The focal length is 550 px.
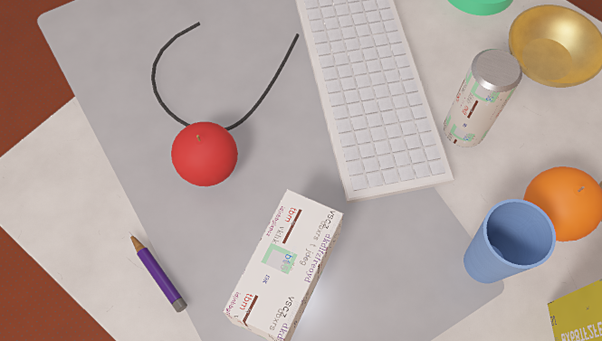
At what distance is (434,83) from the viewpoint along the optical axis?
70.8 centimetres

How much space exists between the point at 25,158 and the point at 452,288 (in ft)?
1.705

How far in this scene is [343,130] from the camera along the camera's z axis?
2.159 ft

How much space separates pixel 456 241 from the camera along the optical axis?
618mm

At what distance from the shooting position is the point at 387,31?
718 mm

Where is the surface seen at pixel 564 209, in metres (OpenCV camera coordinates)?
(0.275, 0.041, 0.560)

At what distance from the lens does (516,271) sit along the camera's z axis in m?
0.512

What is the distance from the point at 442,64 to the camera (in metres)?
0.720

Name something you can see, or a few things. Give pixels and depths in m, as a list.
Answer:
- cup (511, 240): 0.579 m
- bowl (557, 45): 0.726 m
- can (482, 97): 0.567 m

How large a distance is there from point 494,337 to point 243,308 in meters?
0.273

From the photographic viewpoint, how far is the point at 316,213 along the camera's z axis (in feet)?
1.823

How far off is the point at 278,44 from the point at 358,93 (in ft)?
0.435

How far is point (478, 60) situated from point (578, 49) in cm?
24.6

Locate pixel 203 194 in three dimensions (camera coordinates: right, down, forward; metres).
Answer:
(-0.113, 0.029, 0.644)

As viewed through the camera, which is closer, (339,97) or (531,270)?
(531,270)

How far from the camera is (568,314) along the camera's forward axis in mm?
543
